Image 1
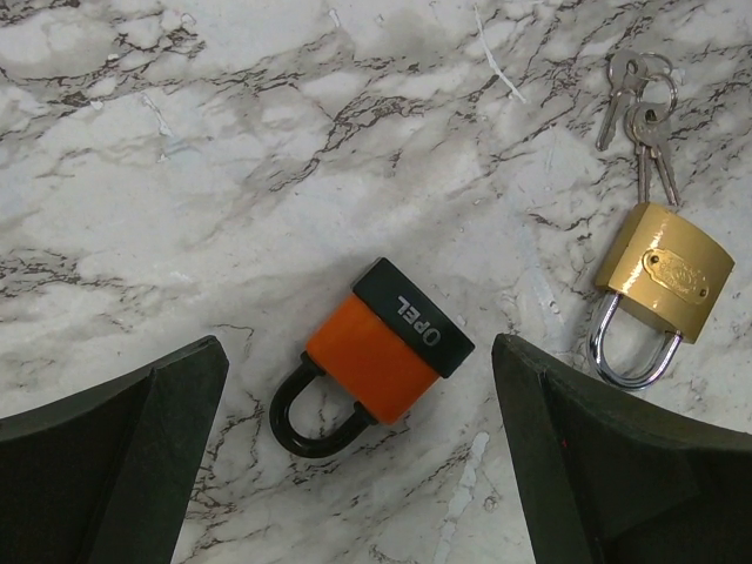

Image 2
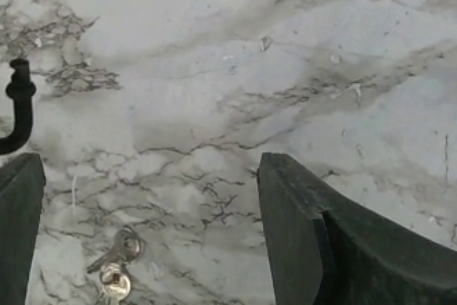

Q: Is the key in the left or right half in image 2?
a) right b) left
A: b)
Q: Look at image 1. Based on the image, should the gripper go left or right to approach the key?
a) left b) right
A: b)
